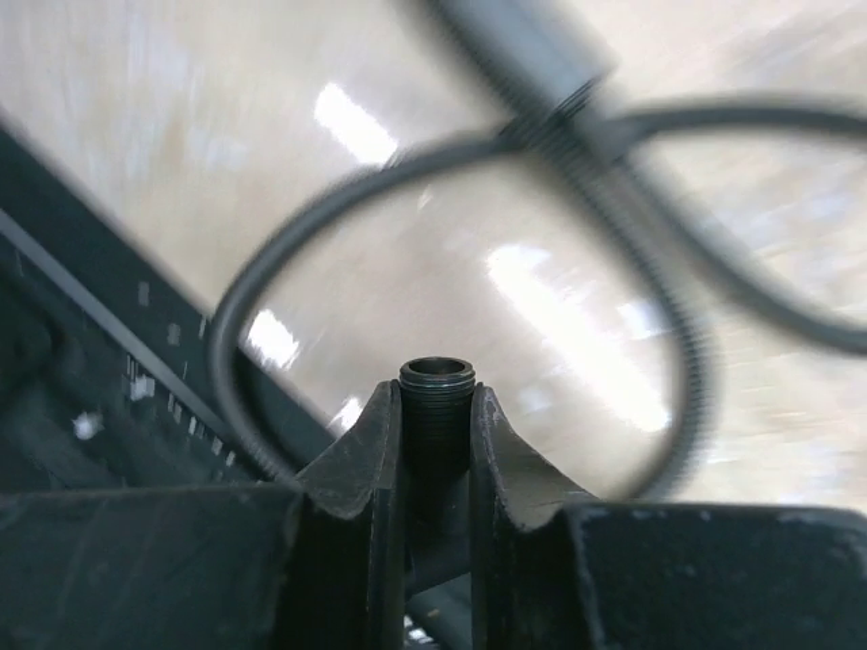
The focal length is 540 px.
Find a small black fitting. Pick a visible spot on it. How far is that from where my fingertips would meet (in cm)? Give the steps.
Where the fingertips would meet: at (439, 397), depth ~ 14.9 cm
Small black fitting: at (438, 385), depth ~ 12.5 cm
Ahead = object depth - fingertip depth = 12.5 - 14.9 = -2.4 cm
Right of the fingertips ~ 0.0 cm
Down from the fingertips ~ -0.6 cm
Total distance = sqrt(ahead**2 + right**2 + down**2) = sqrt((-2.4)**2 + 0.0**2 + (-0.6)**2) = 2.5 cm
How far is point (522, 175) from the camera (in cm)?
25.4
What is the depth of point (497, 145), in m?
0.248
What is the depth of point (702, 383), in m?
0.250
